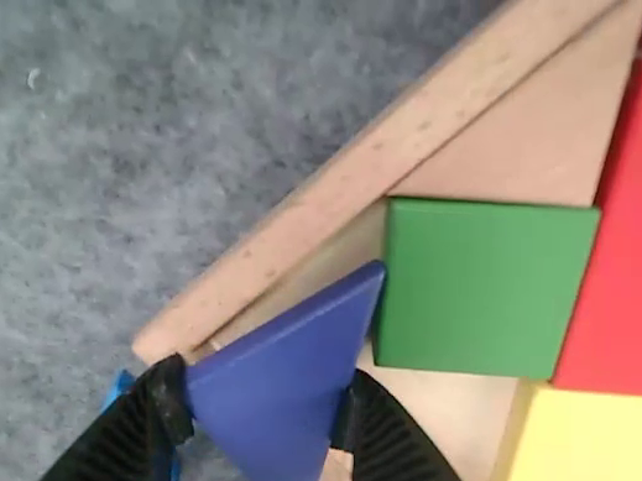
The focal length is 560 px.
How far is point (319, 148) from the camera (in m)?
0.109
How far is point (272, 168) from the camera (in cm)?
11.1
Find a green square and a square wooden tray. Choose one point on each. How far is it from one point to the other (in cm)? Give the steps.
Green square: pixel (479, 285), depth ≈ 10.9 cm
Square wooden tray: pixel (374, 174), depth ≈ 10.1 cm
Offset in the image plane ≈ 2.9 cm
Depth offset = 10.9 − 10.1 = 0.8 cm
Distance = √(offset in the image plane² + depth offset²) = √(2.9² + 0.8²) = 3.0 cm
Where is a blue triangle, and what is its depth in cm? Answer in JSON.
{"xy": [271, 397], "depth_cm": 11.5}
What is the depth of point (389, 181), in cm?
10.1
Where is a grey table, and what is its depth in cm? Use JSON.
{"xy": [27, 161], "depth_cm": 11.3}
